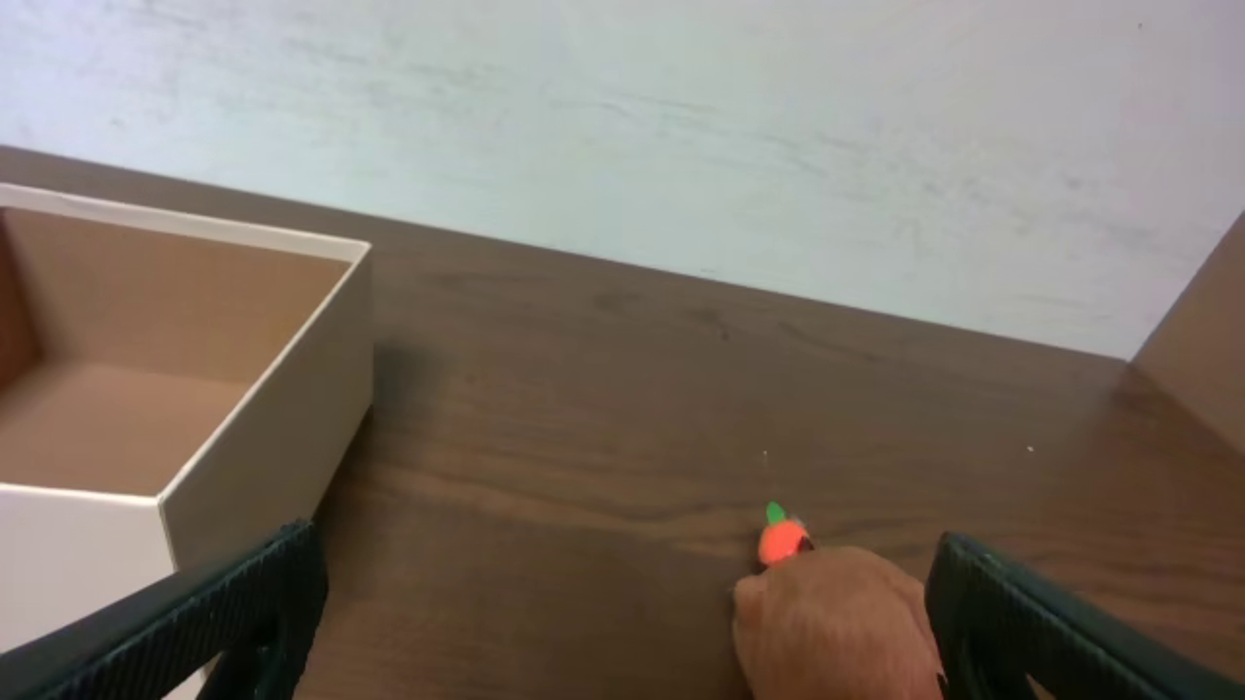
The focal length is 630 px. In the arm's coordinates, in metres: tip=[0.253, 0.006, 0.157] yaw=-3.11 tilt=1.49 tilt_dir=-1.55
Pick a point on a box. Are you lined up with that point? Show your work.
Box: pixel (187, 319)
Where the gripper would land, going straight down: below the image
Offset right in the image ≈ -0.219 m
Offset up in the image ≈ 0.233 m
Image right, in the arm's axes = (cos(yaw), sin(yaw)) = (cos(-3.11), sin(-3.11)) = (-1.000, -0.032)
Image up, in the arm's axes = (-sin(yaw), cos(yaw)) = (0.032, -1.000)
Move = offset right × image right + offset up × image up = -0.219 × (-1.000, -0.032) + 0.233 × (0.032, -1.000) = (0.226, -0.226) m
Goal = tip + move = (0.253, 0.006) + (0.226, -0.226) = (0.479, -0.220) m
Length of the move = √(0.226² + (-0.226)²) = 0.320 m
Lined up (within 0.02 m)? 0.320 ≥ 0.02, so no
